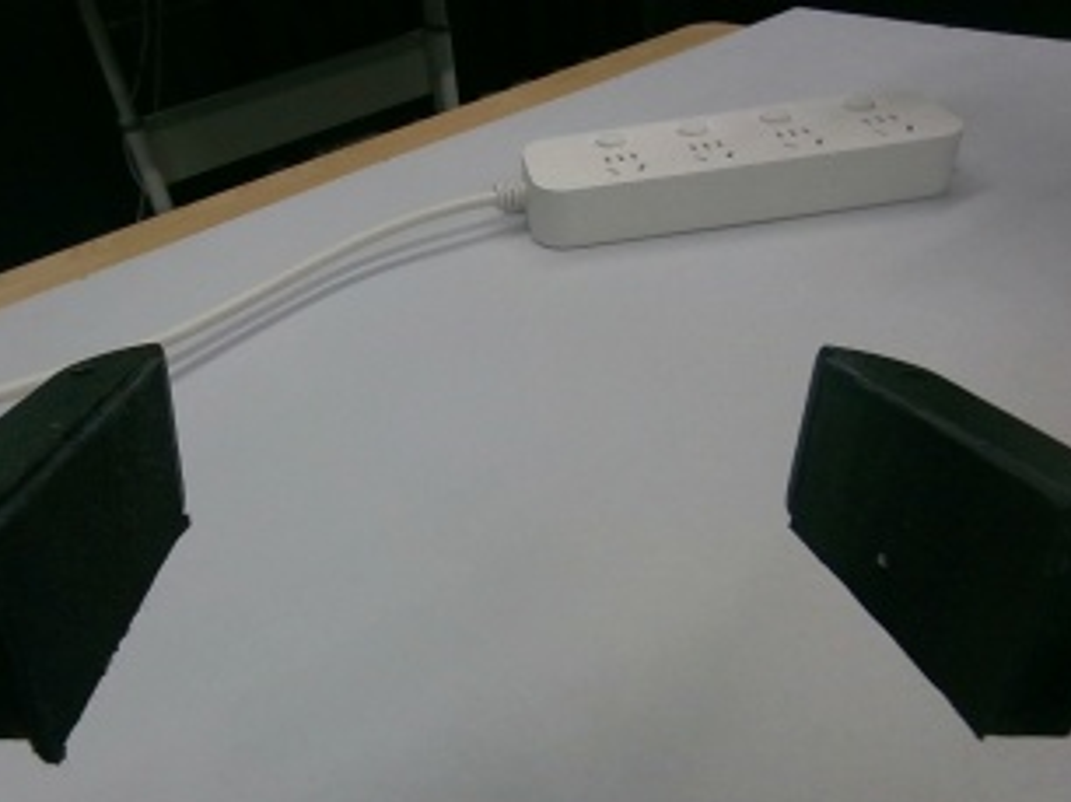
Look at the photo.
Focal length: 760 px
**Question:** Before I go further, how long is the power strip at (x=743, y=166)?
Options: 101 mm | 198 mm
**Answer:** 198 mm

